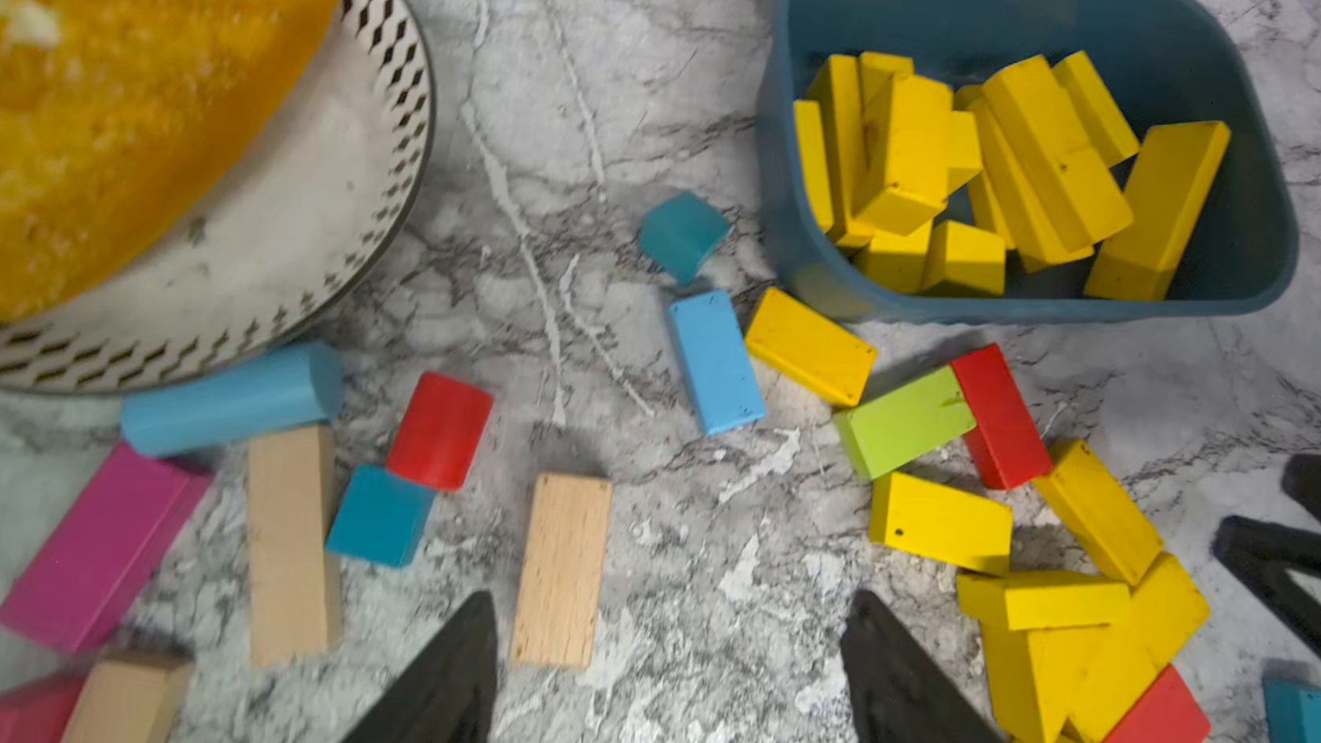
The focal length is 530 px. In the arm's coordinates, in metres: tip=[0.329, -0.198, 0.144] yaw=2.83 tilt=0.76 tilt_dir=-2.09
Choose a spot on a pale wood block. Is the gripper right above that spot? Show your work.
Pale wood block: at (569, 518)
Spot straight below the gripper: (606, 543)
Error right in the picture ≈ -0.014 m
Error up in the picture ≈ 0.008 m
Picture right, in the arm's axes = (cos(yaw), sin(yaw)) = (cos(2.83), sin(2.83)) = (-0.952, 0.307)
Picture up, in the arm's axes = (-sin(yaw), cos(yaw)) = (-0.307, -0.952)
Move = error right * picture right + error up * picture up = -0.014 * (-0.952, 0.307) + 0.008 * (-0.307, -0.952) = (0.011, -0.012) m
New position = tip + move = (0.329, -0.198) + (0.011, -0.012) = (0.340, -0.210) m
Distance to move = sqrt(0.011^2 + (-0.012)^2) = 0.016 m
Lined up (within 0.02 m)? 0.016 < 0.02, so yes
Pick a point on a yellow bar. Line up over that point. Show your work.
Yellow bar: at (1088, 210)
Spot straight below the gripper: (606, 543)
Error right in the picture ≈ 0.214 m
Error up in the picture ≈ 0.131 m
Picture right, in the arm's axes = (cos(yaw), sin(yaw)) = (cos(2.83), sin(2.83)) = (-0.952, 0.307)
Picture up, in the arm's axes = (-sin(yaw), cos(yaw)) = (-0.307, -0.952)
Move = error right * picture right + error up * picture up = 0.214 * (-0.952, 0.307) + 0.131 * (-0.307, -0.952) = (-0.244, -0.059) m
New position = tip + move = (0.329, -0.198) + (-0.244, -0.059) = (0.085, -0.257) m
Distance to move = sqrt((-0.244)^2 + (-0.059)^2) = 0.251 m
Lined up before moving (within 0.02 m)? 0.251 >= 0.02, so no
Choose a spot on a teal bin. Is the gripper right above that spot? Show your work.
Teal bin: at (966, 11)
Spot straight below the gripper: (606, 543)
Error right in the picture ≈ 0.175 m
Error up in the picture ≈ 0.235 m
Picture right, in the arm's axes = (cos(yaw), sin(yaw)) = (cos(2.83), sin(2.83)) = (-0.952, 0.307)
Picture up, in the arm's axes = (-sin(yaw), cos(yaw)) = (-0.307, -0.952)
Move = error right * picture right + error up * picture up = 0.175 * (-0.952, 0.307) + 0.235 * (-0.307, -0.952) = (-0.239, -0.170) m
New position = tip + move = (0.329, -0.198) + (-0.239, -0.170) = (0.090, -0.368) m
Distance to move = sqrt((-0.239)^2 + (-0.170)^2) = 0.293 m
Lined up (within 0.02 m)? 0.293 >= 0.02, so no
